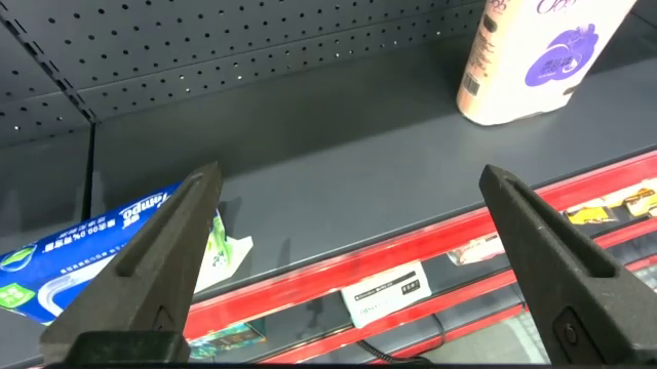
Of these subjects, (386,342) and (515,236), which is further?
(386,342)

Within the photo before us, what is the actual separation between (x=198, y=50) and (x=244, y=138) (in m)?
0.144

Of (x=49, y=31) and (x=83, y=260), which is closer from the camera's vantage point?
(x=83, y=260)

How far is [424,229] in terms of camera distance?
1.205 ft

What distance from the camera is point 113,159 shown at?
1.490 ft

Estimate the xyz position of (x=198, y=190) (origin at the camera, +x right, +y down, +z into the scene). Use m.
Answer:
(-0.040, 0.000, 0.104)

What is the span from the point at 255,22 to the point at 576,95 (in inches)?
18.34

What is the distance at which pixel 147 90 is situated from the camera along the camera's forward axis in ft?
1.593

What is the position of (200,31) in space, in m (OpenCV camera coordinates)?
(-0.169, -0.218, 0.446)

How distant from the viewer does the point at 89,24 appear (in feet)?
1.326

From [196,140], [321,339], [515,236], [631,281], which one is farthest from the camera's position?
[321,339]

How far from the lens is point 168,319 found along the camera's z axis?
0.259ft

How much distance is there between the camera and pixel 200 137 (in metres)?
0.463

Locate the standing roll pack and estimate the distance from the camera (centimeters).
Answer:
(534,62), 36.2 centimeters

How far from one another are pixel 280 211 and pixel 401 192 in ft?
0.474

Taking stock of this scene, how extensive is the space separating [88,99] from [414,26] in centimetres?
50.1

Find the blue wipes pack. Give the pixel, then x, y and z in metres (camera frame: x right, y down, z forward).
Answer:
[92,251], at (-0.188, 0.049, 0.267)

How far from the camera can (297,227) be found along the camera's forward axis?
1.234 ft

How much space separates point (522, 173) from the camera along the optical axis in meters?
0.395
